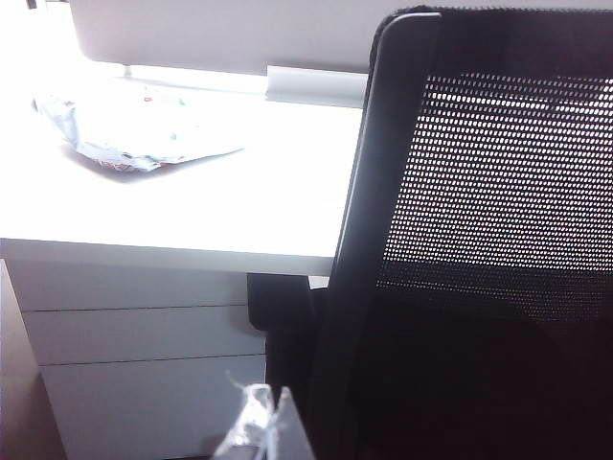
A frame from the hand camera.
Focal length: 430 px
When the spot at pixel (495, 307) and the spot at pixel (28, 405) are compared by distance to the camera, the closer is the spot at pixel (495, 307).
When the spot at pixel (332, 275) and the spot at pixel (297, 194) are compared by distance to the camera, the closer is the spot at pixel (332, 275).
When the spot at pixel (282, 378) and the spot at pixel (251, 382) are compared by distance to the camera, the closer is the spot at pixel (282, 378).
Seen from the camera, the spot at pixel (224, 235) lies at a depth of 461 millimeters.
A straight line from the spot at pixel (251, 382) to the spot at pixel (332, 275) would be 641 millimeters long.
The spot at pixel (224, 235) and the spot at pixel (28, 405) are 1001 millimeters apart.
